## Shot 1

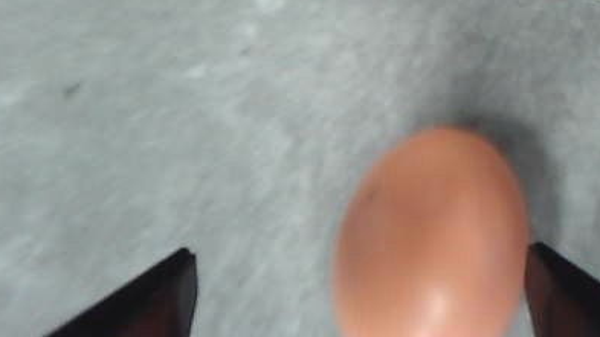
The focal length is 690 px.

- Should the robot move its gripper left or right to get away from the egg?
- Left.
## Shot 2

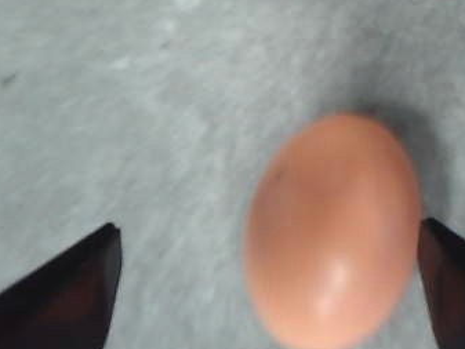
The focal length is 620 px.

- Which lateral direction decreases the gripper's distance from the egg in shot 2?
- Right.
